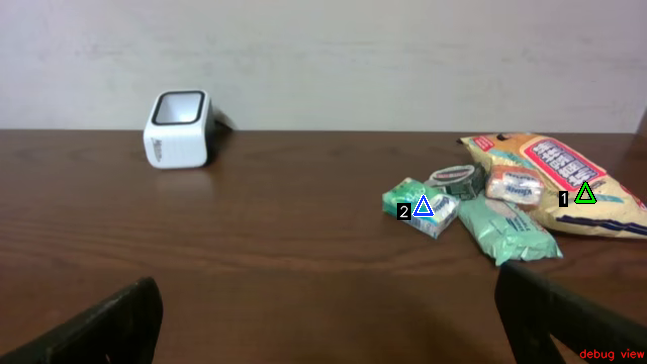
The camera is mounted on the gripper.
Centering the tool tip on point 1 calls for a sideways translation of 28.6 cm to the right.
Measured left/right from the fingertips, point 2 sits 11.3 cm to the right.
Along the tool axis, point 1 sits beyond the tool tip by 24.6 cm.
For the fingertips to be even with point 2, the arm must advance 25.2 cm.
